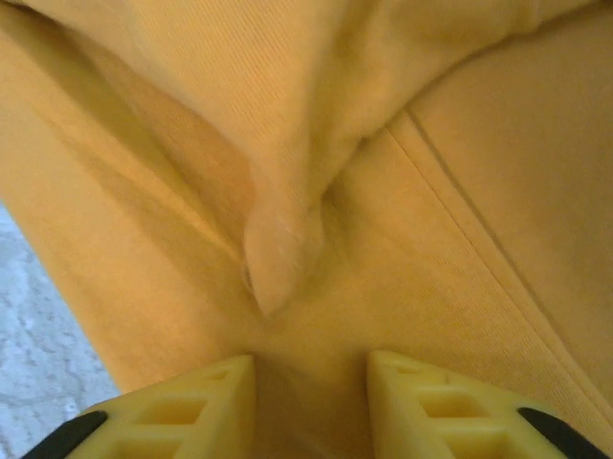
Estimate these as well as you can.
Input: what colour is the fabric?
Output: it's a mustard yellow, almost orange.
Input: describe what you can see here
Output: a piece of mustard-yellow fabric fills most of the view, with a bunched fold hanging near the middle and a stitched seam running down the right side. two yellow gripper fingers with black parts come in from the bottom. a bit of pale grey, mottled surface shows at the left edge.
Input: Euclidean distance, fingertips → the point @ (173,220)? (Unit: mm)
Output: 52 millimetres
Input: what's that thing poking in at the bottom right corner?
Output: a gripper finger
